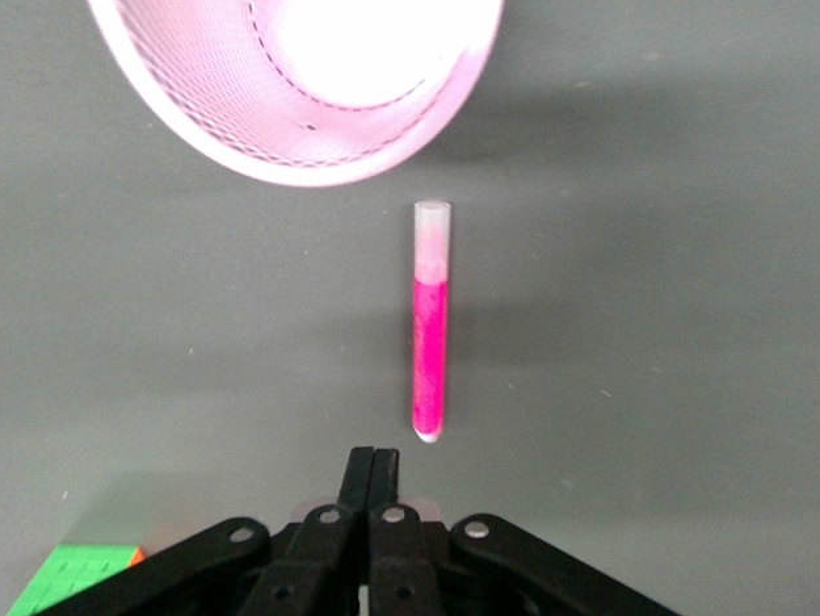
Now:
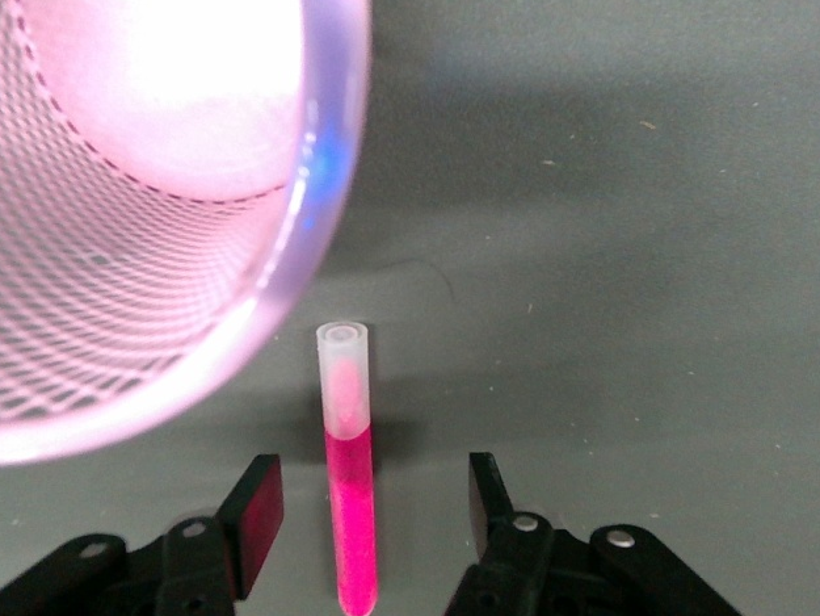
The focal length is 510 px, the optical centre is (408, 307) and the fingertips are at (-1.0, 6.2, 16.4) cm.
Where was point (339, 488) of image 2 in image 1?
[422, 323]
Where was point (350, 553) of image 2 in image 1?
[426, 378]
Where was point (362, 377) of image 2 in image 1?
[445, 239]
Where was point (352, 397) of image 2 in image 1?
[437, 252]
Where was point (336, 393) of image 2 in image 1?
[426, 248]
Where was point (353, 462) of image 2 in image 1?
[433, 304]
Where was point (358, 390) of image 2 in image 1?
[441, 248]
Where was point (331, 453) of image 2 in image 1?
[417, 296]
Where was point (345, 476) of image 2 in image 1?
[427, 314]
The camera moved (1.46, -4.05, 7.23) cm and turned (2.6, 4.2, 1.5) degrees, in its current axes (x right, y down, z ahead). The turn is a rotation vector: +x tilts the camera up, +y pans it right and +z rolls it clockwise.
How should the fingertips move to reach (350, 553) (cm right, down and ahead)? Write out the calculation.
Match in image 1: (426, 378)
Lens distortion: small
With the camera's turn undone = (426, 378) rotated by (-2.6, -4.2, -1.5) degrees = (391, 402)
Disparity in y = 402 - 553 = -151 px
Pixels from centre = 402 - 307 = 95 px
Depth = (focal length * move down - pixels from centre * move ahead) / disparity = (510 * (-4.05) - 95 * 7.23) / (-151) = (-2065.5 - 686.85) / (-151) = -2752.35 / (-151) = 18.2 cm
Right of the camera = (x - centre x) * depth / focal length = (350 - 408) * 18.2 / 510 = -2.1 cm
Down from the camera = (y - centre y) * depth / focal length = (553 - 307) * 18.2 / 510 = 8.8 cm
Offset = (right, down, depth) - fingertips = (-2.1, 8.8, 18.2) - (-1.0, 6.2, 16.4) = (-1.1, 2.6, 1.8) cm
Would closing now pinch that exact spot? no
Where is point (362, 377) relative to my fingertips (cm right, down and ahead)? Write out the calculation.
Match in image 1: (445, 239)
Lens distortion: small
With the camera's turn undone = (445, 239) rotated by (-2.6, -4.2, -1.5) degrees = (406, 262)
Disparity in y = 262 - 377 = -115 px
Pixels from centre = 262 - 307 = -45 px
Depth = (focal length * move down - pixels from centre * move ahead) / disparity = (510 * (-4.05) - (-45) * 7.23) / (-115) = (-2065.5 - (-325.35)) / (-115) = -1740.15 / (-115) = 15.1 cm
Right of the camera = (x - centre x) * depth / focal length = (362 - 408) * 15.1 / 510 = -1.4 cm
Down from the camera = (y - centre y) * depth / focal length = (377 - 307) * 15.1 / 510 = 2.1 cm
Offset = (right, down, depth) - fingertips = (-1.4, 2.1, 15.1) - (-1.0, 6.2, 16.4) = (-0.4, -4.1, -1.3) cm
Would closing now pinch that exact spot? no
